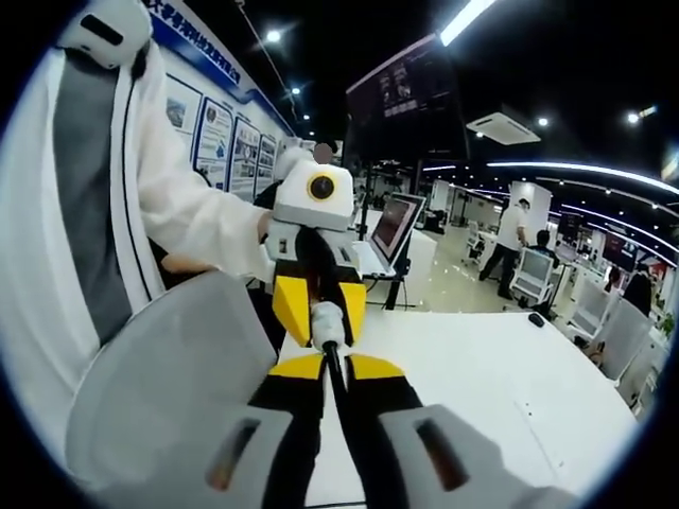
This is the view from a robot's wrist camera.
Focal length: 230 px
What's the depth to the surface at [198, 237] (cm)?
27.4 cm.

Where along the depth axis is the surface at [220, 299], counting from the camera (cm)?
35.0 cm.

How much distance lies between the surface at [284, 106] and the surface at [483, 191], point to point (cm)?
506.6 cm.

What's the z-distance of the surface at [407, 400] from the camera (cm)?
6.4 cm.

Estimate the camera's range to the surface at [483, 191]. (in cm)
479.0 cm.

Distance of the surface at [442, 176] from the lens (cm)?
495.2 cm.

